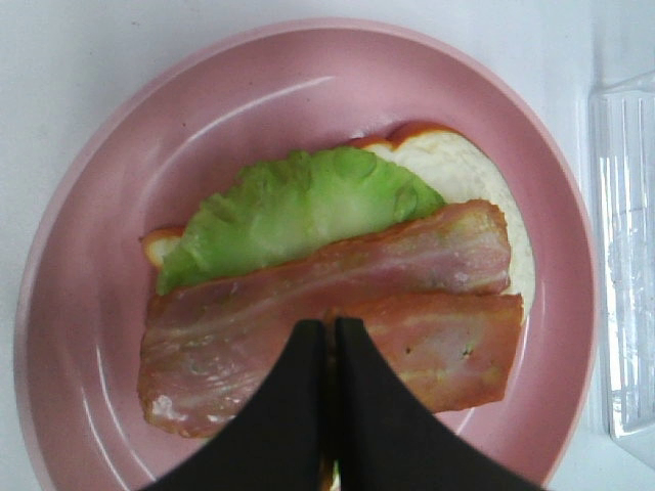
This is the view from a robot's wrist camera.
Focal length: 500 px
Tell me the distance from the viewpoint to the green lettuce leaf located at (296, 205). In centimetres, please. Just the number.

16.4

